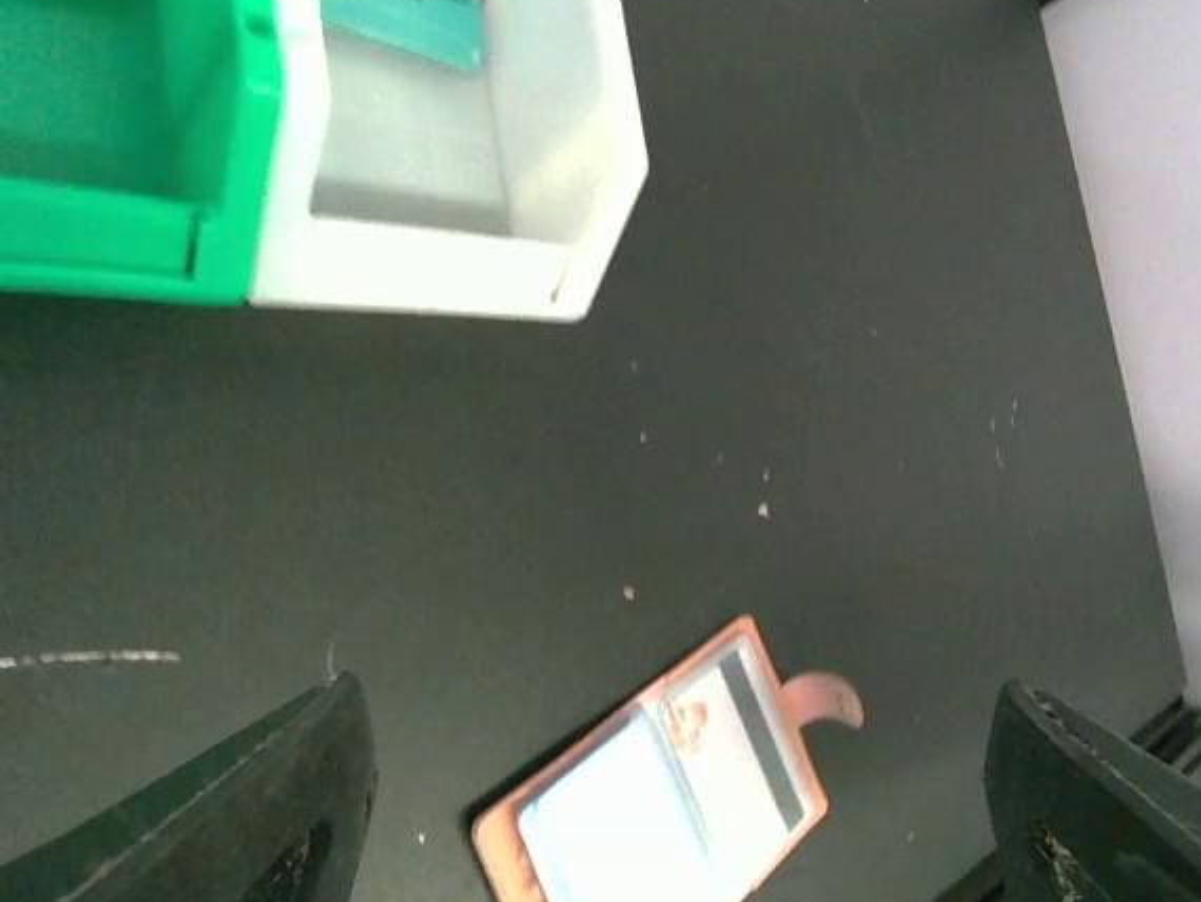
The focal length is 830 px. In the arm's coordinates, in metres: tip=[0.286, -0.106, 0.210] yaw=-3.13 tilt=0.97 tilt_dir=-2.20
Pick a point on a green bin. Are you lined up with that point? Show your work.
Green bin: at (142, 70)
Spot straight below the gripper: (235, 698)
Gap right in the image ≈ -0.055 m
Gap up in the image ≈ 0.187 m
Image right, in the arm's axes = (cos(yaw), sin(yaw)) = (cos(-3.13), sin(-3.13)) = (-1.000, -0.012)
Image up, in the arm's axes = (-sin(yaw), cos(yaw)) = (0.012, -1.000)
Move = gap right × image right + gap up × image up = -0.055 × (-1.000, -0.012) + 0.187 × (0.012, -1.000) = (0.057, -0.186) m
Goal = tip + move = (0.286, -0.106) + (0.057, -0.186) = (0.343, -0.292) m
Length of the move = √(0.057² + (-0.186)²) = 0.195 m
Lined up (within 0.02 m)? 0.195 ≥ 0.02, so no
